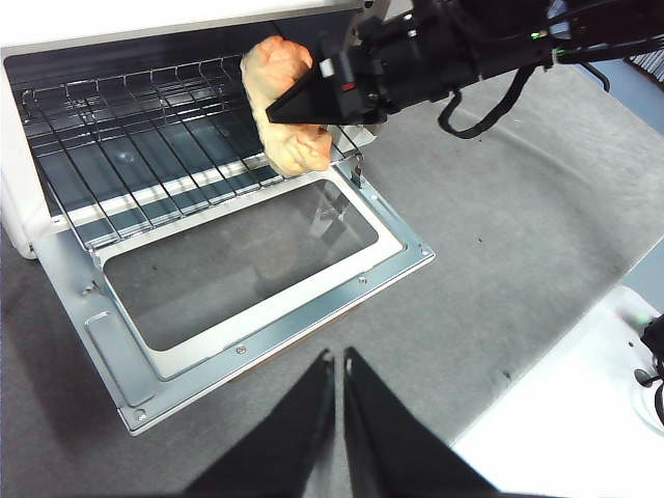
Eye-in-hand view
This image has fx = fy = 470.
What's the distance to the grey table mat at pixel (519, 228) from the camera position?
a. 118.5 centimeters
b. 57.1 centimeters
b. 57.1 centimeters
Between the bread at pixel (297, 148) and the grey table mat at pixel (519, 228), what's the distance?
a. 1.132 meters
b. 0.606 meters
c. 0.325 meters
c. 0.325 meters
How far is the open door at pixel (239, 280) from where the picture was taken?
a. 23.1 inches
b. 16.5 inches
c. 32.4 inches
b. 16.5 inches
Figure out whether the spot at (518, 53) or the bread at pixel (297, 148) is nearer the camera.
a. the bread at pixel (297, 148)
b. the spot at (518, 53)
b. the spot at (518, 53)
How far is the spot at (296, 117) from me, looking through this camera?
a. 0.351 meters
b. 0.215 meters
a. 0.351 meters
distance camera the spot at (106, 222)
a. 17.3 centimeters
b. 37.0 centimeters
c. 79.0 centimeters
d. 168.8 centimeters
b. 37.0 centimeters
